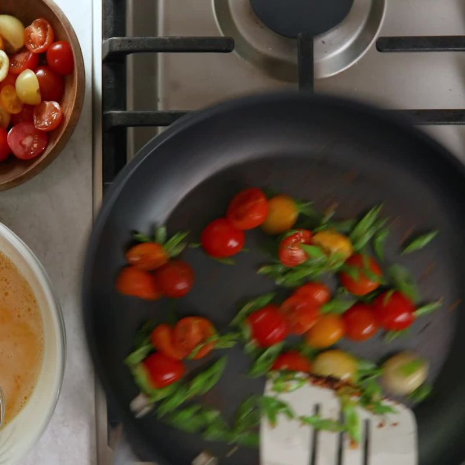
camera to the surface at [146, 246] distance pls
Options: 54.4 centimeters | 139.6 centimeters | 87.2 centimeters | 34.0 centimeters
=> 54.4 centimeters
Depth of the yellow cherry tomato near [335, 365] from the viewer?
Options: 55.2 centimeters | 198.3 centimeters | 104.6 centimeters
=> 55.2 centimeters
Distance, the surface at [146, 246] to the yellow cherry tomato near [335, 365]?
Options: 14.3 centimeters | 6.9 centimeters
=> 14.3 centimeters
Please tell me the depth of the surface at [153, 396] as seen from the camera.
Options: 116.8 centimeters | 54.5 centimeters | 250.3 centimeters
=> 54.5 centimeters
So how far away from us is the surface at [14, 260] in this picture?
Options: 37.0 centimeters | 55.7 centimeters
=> 55.7 centimeters
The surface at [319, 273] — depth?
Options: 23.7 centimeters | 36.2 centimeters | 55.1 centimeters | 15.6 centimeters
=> 55.1 centimeters
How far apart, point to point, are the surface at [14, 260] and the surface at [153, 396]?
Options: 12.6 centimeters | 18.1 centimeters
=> 12.6 centimeters
